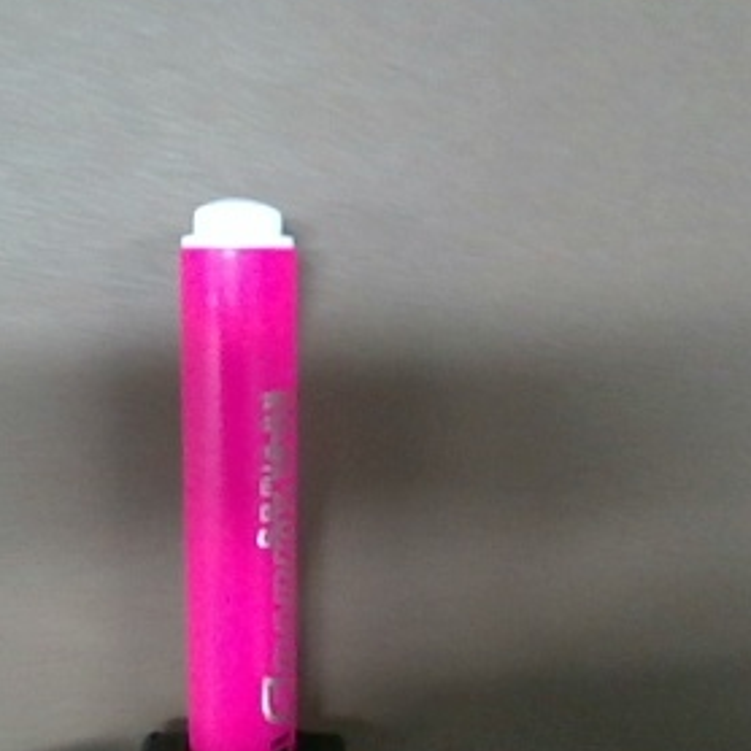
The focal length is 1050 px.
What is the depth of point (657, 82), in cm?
14.4
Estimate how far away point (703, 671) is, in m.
0.158
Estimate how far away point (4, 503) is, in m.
0.152
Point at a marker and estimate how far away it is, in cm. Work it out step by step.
Position in the image: (239, 257)
Opposite edges: (190, 619), (295, 619)
Span in pixels = 295 − 190 = 105 px
Physical span ≈ 1.4 cm
Depth = focal length × physical span ÷ span in pixels = 1050 × 1.4 ÷ 105 = 14.0 cm
